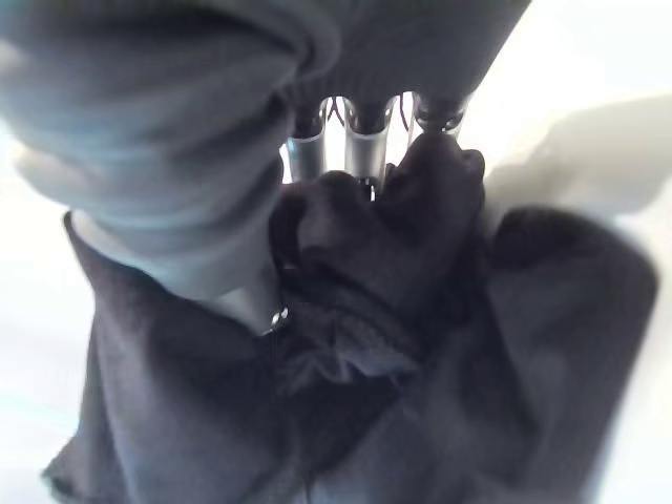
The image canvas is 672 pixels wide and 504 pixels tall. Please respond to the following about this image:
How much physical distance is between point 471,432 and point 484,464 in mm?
11

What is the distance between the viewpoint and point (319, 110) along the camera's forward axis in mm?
97

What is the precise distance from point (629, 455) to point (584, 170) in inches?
4.84

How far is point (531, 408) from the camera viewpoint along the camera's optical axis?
0.091 meters

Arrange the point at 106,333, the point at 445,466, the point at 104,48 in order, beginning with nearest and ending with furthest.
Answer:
the point at 104,48
the point at 106,333
the point at 445,466

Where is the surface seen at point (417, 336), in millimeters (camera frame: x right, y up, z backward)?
(28, -20, -97)

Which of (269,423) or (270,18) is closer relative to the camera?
(270,18)

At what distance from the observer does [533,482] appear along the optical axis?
94 mm

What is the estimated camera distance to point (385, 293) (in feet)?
0.295

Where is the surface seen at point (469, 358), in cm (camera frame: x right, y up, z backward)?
(4.3, -2.6, -9.6)

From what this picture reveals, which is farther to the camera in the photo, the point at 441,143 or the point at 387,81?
the point at 441,143

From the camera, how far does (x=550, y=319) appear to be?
102mm

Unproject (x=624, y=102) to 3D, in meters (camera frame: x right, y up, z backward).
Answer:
(0.142, 0.078, -0.154)

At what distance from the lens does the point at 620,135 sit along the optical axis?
150 mm

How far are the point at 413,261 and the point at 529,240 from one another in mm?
54

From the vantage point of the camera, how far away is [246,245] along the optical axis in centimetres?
6.4

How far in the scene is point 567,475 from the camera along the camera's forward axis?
0.314 feet

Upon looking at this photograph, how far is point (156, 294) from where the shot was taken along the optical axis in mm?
68

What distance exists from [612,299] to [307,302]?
0.100m

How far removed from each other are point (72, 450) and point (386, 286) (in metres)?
0.087

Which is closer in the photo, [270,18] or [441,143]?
[270,18]

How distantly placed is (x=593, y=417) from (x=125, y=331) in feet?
0.409

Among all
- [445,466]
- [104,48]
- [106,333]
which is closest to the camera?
[104,48]
